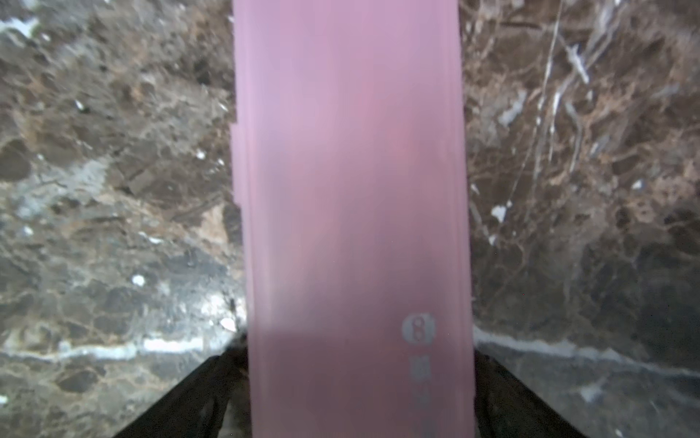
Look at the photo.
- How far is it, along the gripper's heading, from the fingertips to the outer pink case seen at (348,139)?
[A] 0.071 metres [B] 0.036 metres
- [B] 0.036 metres
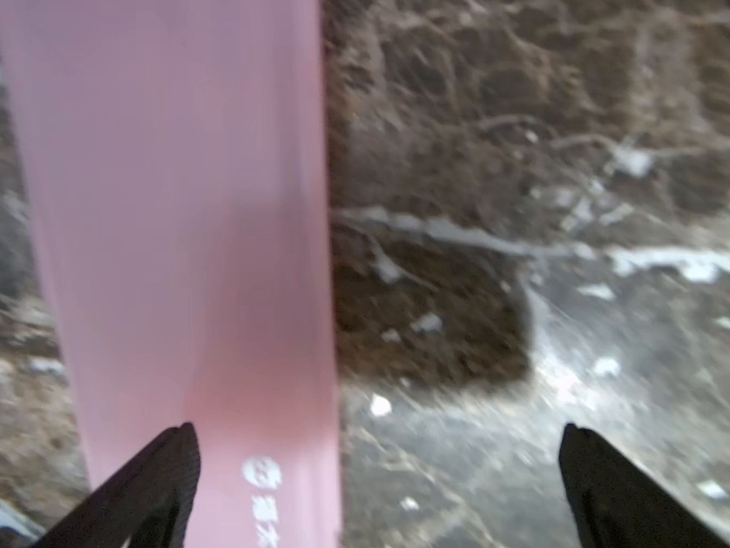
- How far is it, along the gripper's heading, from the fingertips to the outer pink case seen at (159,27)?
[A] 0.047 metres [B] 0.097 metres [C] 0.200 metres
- [A] 0.047 metres
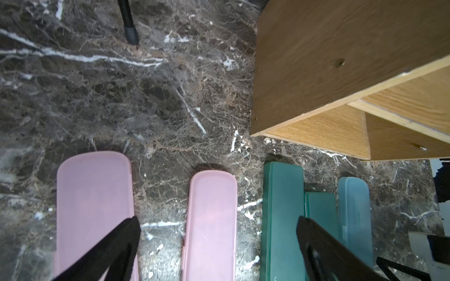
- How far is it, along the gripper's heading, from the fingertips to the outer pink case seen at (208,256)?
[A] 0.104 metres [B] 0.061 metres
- [B] 0.061 metres
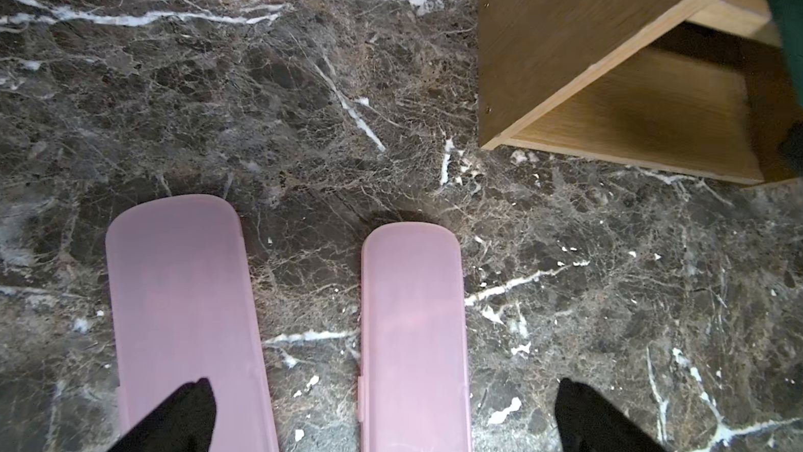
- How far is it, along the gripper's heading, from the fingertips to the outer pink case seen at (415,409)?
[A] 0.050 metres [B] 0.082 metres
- [B] 0.082 metres
